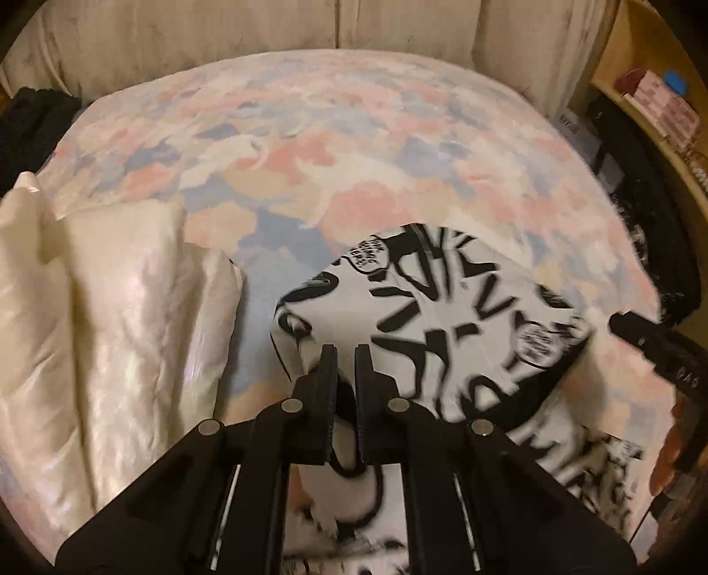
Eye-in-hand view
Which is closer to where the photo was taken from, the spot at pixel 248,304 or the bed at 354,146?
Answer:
spot at pixel 248,304
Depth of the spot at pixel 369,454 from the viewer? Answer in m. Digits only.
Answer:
0.065
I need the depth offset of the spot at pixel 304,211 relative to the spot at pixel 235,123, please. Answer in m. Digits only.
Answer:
-0.086
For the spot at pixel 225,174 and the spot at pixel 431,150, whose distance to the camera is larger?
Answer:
spot at pixel 431,150
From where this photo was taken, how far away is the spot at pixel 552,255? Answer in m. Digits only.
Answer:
0.307
